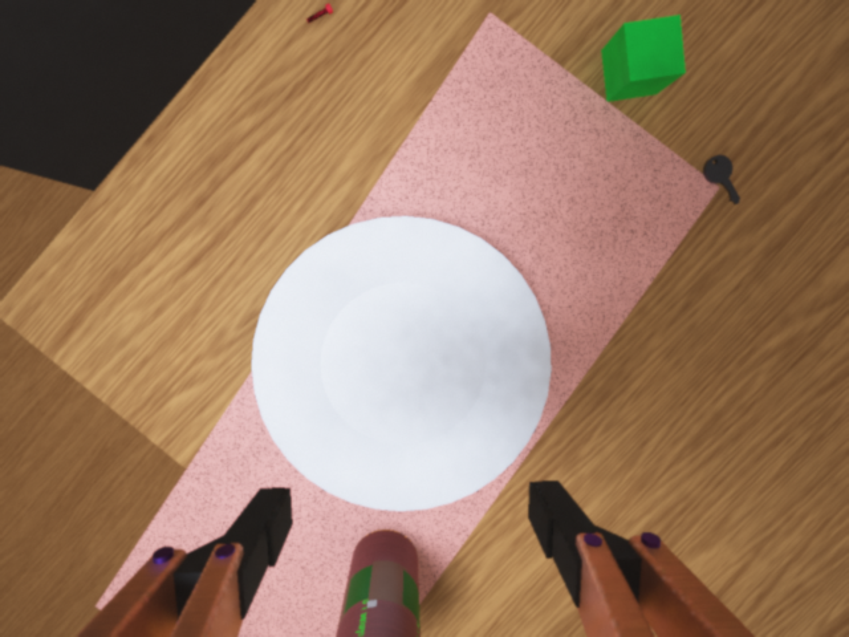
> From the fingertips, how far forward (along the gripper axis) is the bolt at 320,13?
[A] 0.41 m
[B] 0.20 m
B
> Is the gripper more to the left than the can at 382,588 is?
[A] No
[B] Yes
A
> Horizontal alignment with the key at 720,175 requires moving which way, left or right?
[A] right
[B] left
A
